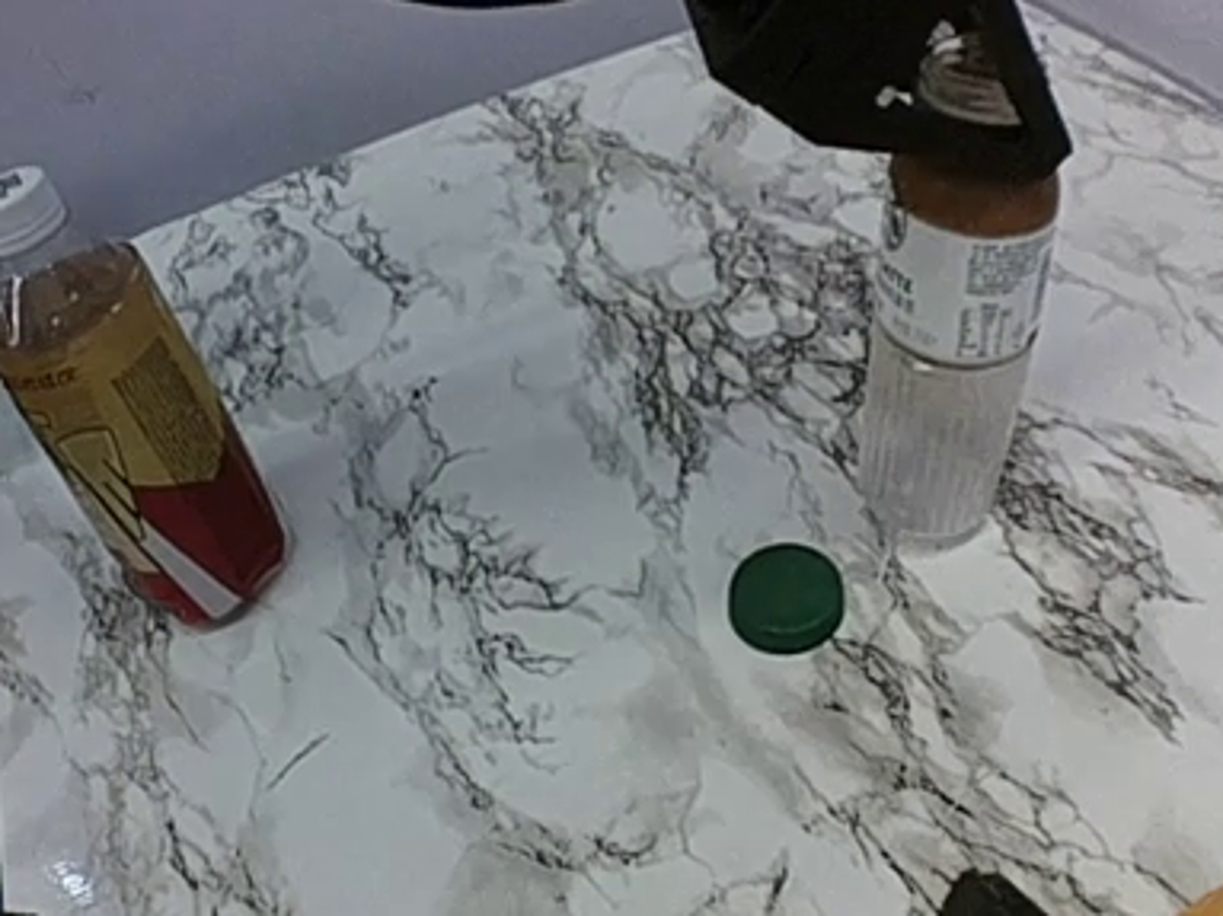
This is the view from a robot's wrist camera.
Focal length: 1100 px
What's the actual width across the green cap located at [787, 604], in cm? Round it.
4 centimetres.
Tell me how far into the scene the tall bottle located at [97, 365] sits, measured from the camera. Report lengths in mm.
342 millimetres.
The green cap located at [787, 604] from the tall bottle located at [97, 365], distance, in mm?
240 millimetres.
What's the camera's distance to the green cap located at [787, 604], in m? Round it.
0.36 metres.
